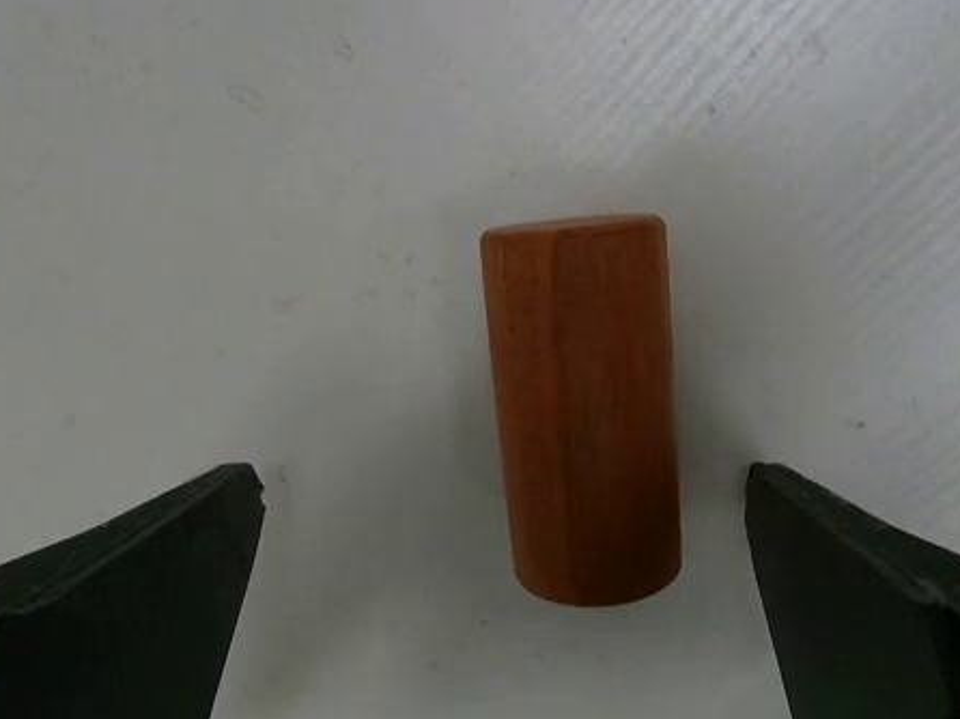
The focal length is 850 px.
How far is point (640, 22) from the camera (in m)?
0.13
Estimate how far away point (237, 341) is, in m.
0.16
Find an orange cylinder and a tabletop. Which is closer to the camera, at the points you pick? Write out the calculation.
Orange cylinder: pixel (580, 412), depth: about 12.2 cm
Tabletop: pixel (158, 121), depth: about 15.0 cm
Compare the depths: 12.2 < 15.0
Answer: orange cylinder
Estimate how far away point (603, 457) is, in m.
0.12
